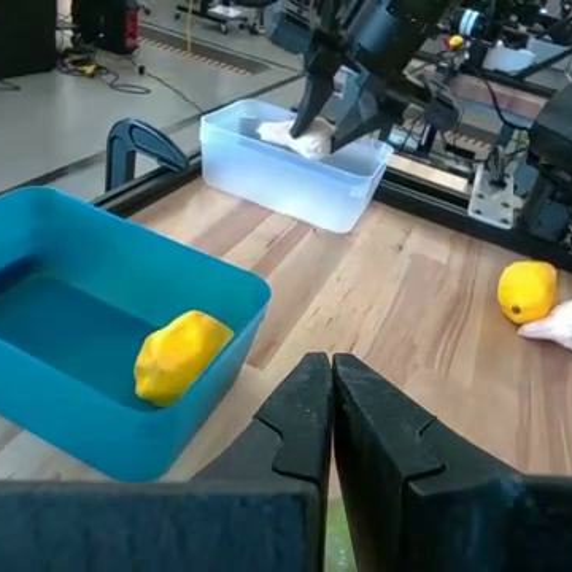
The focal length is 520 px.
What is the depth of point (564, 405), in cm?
37.6
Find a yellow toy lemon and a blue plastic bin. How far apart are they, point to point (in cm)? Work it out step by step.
Yellow toy lemon: pixel (180, 350), depth ≈ 27.8 cm
Blue plastic bin: pixel (27, 286), depth ≈ 35.5 cm
Difference in the image plane ≈ 12.7 cm
Depth difference = 35.5 − 27.8 = 7.7 cm
Straight-line distance = √(difference in the image plane² + depth difference²) = √(12.7² + 7.7²) = 14.9 cm
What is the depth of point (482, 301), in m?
0.47
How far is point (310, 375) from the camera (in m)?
0.09
